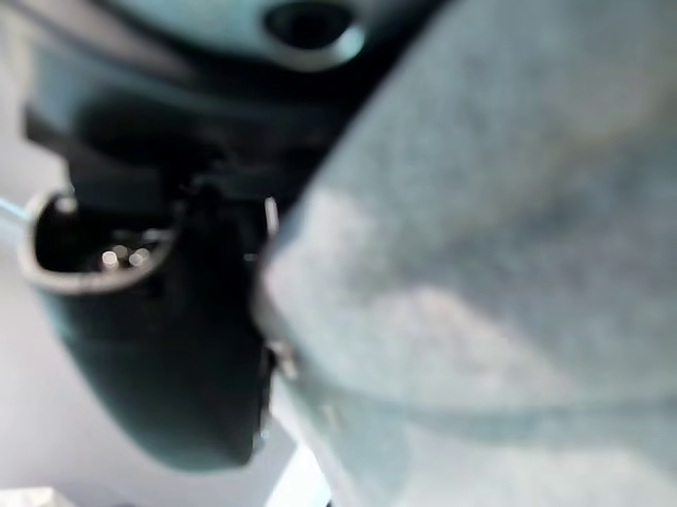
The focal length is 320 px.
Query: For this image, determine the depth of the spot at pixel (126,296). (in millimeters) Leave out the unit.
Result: 60
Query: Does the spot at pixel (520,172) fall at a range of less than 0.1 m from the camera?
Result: yes
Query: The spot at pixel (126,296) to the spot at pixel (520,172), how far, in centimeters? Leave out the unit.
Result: 7.9
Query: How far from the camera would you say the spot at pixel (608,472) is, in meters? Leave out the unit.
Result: 0.070
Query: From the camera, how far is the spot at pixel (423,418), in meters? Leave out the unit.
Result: 0.078
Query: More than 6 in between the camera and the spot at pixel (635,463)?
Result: no
